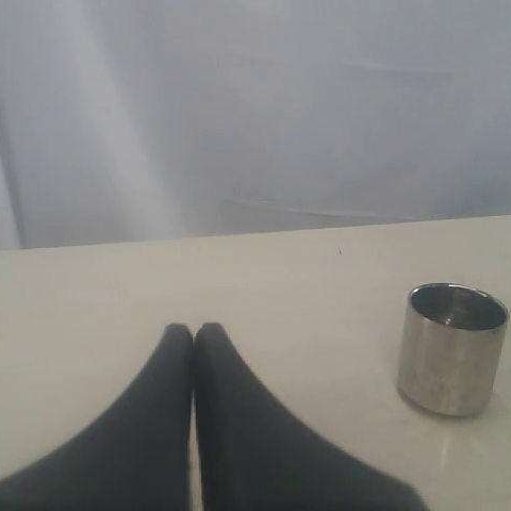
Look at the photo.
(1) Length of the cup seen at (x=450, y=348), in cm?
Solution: 10.8
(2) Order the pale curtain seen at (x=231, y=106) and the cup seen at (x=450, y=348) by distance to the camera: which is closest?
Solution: cup
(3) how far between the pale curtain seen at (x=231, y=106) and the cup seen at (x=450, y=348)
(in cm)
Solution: 54.7
